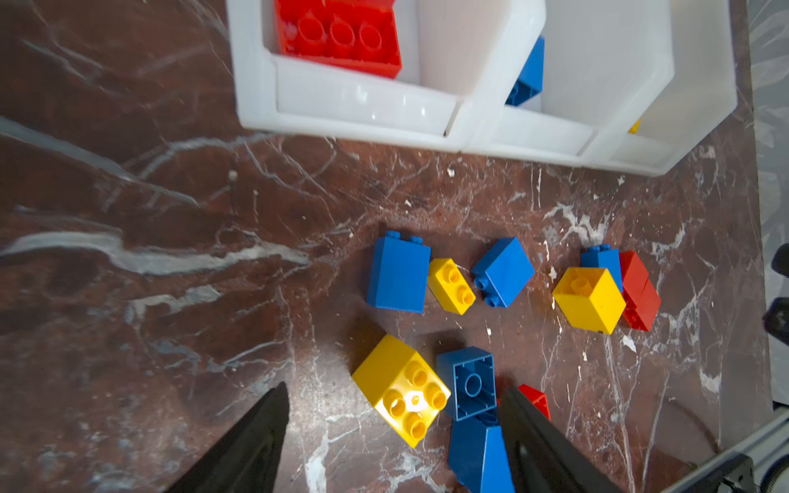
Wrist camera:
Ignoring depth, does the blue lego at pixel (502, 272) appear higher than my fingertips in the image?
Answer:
Yes
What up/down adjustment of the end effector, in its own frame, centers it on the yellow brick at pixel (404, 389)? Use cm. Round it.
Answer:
down 3
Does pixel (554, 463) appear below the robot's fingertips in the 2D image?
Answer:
Yes
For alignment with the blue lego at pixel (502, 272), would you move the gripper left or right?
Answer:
right
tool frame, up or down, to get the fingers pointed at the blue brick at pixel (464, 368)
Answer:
down
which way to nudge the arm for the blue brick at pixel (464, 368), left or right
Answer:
right
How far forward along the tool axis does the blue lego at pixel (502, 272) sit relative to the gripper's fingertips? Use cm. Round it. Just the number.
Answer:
10
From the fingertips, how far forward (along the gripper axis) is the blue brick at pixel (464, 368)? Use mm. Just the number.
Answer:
64
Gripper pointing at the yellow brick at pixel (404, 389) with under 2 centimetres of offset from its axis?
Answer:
No
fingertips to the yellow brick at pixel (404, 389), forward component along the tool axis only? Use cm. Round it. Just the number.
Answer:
3
